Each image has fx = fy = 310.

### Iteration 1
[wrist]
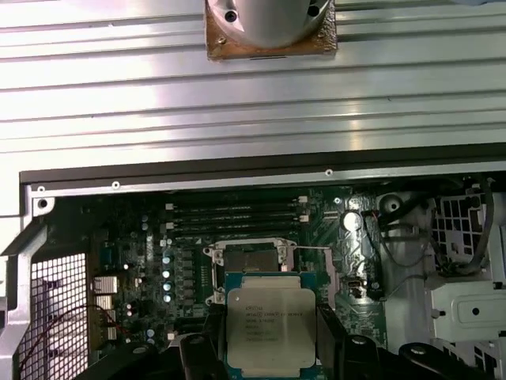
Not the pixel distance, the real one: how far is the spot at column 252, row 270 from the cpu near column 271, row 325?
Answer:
About 0.187 m.

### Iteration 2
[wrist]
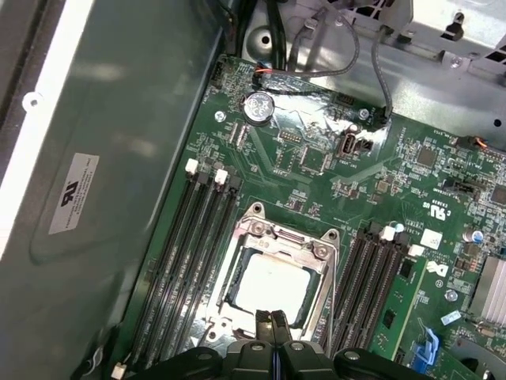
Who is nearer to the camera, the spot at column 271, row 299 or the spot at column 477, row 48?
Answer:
The spot at column 477, row 48.
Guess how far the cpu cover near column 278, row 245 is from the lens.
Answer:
About 0.212 m.
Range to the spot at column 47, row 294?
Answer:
About 0.120 m.
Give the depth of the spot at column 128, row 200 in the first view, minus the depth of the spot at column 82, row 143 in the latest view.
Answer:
0.244 m.
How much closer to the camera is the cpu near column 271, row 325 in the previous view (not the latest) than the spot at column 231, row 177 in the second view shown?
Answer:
0.049 m.
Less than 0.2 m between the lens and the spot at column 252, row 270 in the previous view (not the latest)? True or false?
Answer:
False.
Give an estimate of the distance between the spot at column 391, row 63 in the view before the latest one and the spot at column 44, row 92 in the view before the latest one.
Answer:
About 0.426 m.
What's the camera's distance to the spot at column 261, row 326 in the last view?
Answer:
About 0.138 m.
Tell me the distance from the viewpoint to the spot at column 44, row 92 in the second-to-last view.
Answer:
About 0.378 m.
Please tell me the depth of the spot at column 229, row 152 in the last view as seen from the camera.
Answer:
About 0.220 m.
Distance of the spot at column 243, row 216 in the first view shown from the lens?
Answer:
About 0.345 m.
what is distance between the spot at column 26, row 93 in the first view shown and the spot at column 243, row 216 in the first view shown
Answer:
About 0.306 m.
